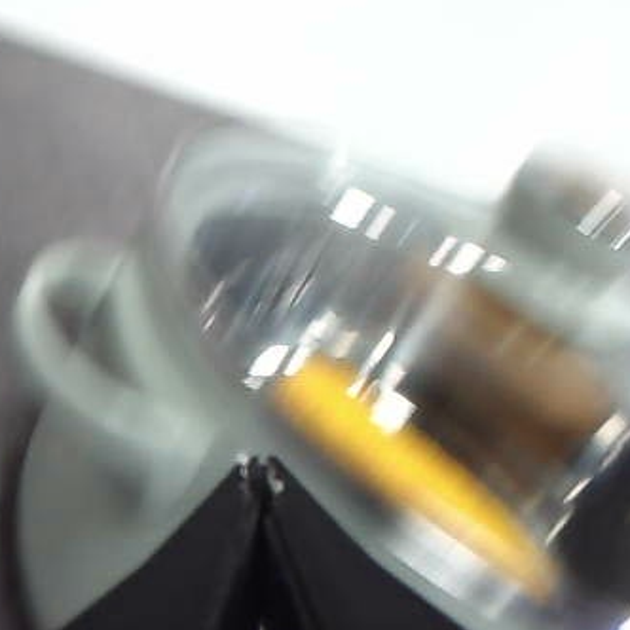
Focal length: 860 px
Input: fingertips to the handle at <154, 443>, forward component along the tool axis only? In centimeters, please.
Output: 7.8 centimeters
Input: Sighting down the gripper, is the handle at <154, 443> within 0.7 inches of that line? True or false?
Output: false
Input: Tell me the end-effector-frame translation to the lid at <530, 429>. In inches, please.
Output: right: 4.2 inches, down: 3.6 inches, forward: 7.5 inches
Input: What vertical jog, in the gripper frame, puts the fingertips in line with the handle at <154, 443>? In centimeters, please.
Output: down: 3.6 centimeters
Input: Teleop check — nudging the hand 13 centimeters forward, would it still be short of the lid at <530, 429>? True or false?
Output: true
